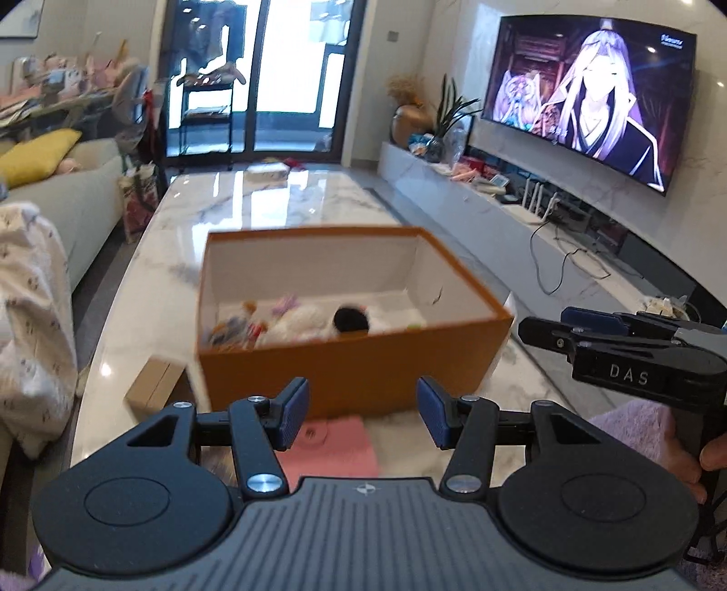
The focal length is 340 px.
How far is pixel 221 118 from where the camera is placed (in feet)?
6.983

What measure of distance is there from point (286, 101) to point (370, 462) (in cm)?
302.7

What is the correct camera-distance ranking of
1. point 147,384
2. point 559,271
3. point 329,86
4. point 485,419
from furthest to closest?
point 329,86 > point 559,271 > point 147,384 > point 485,419

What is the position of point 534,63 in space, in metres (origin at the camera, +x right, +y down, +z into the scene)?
(0.827, -1.171, 1.189)

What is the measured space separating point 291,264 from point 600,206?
138.5 cm

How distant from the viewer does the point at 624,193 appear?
1031 millimetres

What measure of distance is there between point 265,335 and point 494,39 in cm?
225.5

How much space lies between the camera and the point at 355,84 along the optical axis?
96.44 inches

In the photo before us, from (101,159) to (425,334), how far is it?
160.4 centimetres

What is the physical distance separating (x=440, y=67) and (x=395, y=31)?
1.866 feet

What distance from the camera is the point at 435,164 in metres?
2.017

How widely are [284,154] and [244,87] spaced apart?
732 mm

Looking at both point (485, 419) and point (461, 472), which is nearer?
point (461, 472)

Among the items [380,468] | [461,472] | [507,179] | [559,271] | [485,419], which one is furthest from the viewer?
[507,179]

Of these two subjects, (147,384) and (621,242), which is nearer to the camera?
(147,384)

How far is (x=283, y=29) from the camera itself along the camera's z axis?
209.9 cm

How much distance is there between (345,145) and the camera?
2.798 metres

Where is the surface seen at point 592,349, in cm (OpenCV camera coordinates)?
(11.5, 2.3, 14.2)

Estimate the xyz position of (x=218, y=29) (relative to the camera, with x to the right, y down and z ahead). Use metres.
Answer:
(-1.221, -2.285, 1.932)

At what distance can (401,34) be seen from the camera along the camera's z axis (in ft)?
7.240

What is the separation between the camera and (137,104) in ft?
4.509

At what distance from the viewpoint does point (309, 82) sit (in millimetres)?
2475

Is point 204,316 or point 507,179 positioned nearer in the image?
point 204,316
